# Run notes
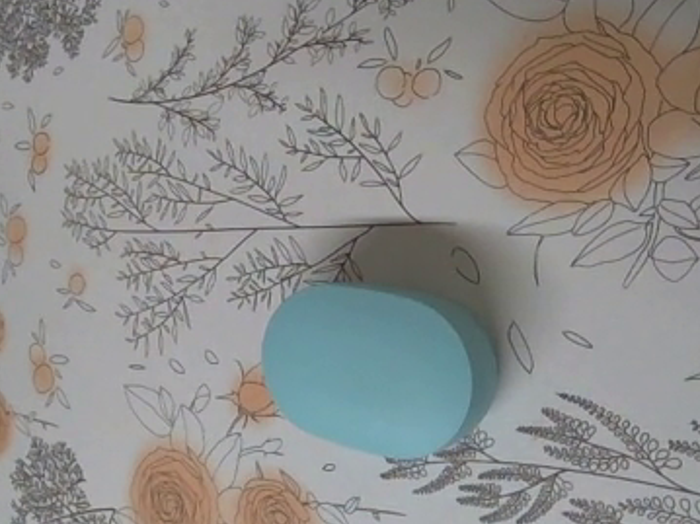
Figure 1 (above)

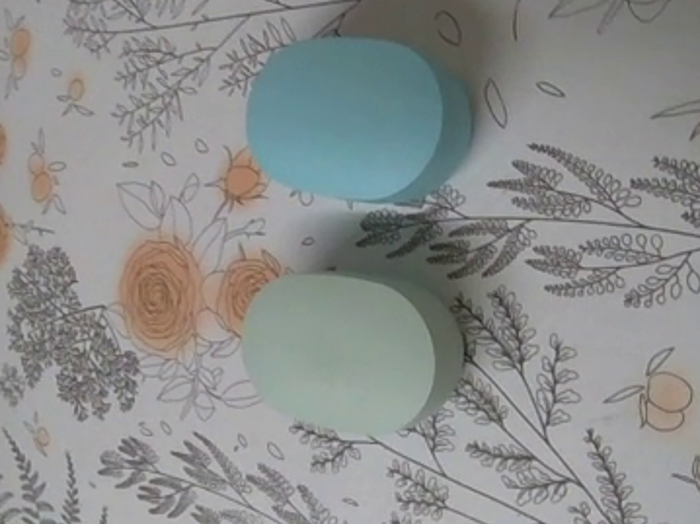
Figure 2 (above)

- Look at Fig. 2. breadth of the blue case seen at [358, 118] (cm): 4.1
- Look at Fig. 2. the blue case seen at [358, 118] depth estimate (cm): 18.8
